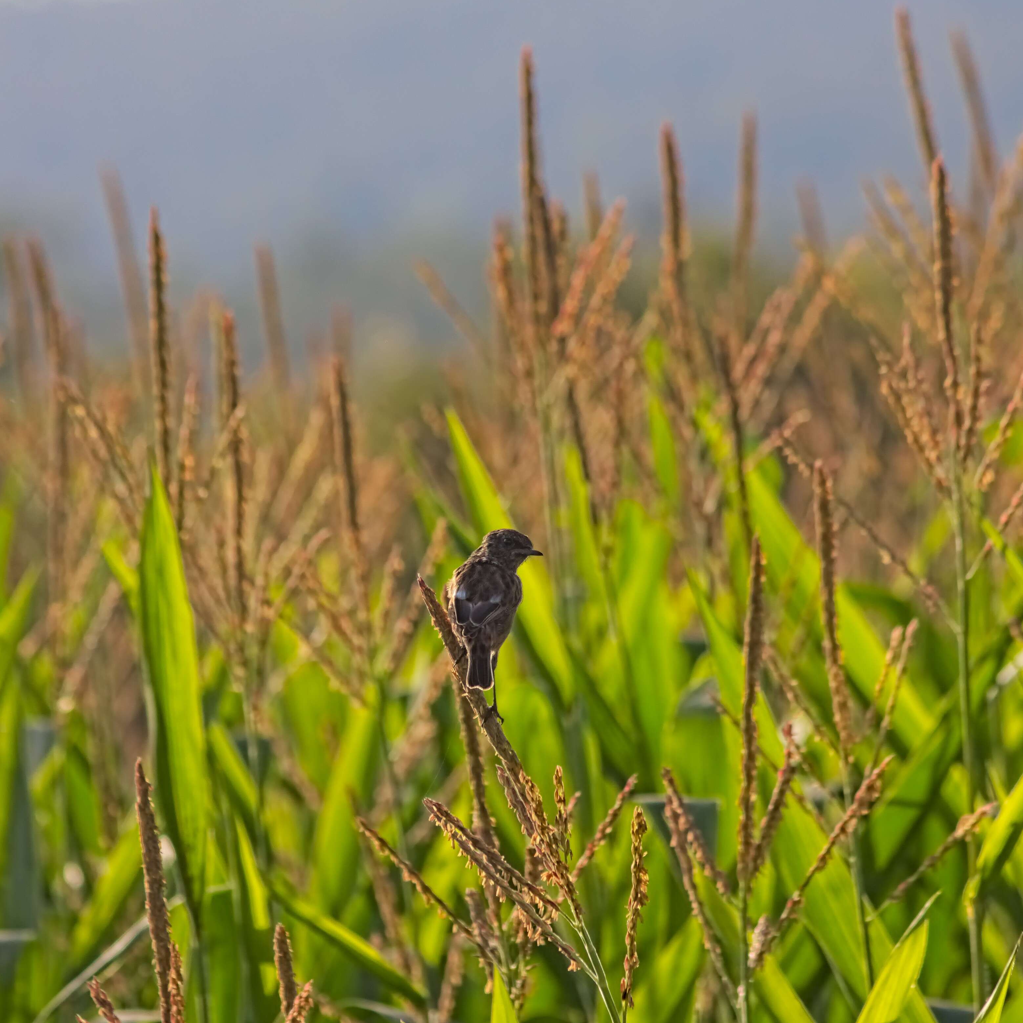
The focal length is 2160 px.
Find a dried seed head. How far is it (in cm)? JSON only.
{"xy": [160, 940], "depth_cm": 138.5}
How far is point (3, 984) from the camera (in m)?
2.499
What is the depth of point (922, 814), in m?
2.189
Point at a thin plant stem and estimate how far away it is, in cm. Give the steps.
Pixel: (967, 715)
Edge pixels: (954, 458), (976, 1012)
Size in pixels = √((976 - 954)² + (1012 - 458)²) = 554 px
Physical size ≈ 47.4 cm
Depth = focal length · physical size / size in pixels = 2160 · 47.4 / 554 = 184.8 cm
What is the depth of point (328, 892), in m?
2.447
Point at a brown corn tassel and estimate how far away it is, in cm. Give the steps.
Pixel: (946, 292)
Edge pixels: (937, 158), (954, 449)
Size in pixels = √((954 - 937)² + (449 - 158)²) = 291 px
Physical size ≈ 23.6 cm
Depth = focal length · physical size / size in pixels = 2160 · 23.6 / 291 = 175.2 cm
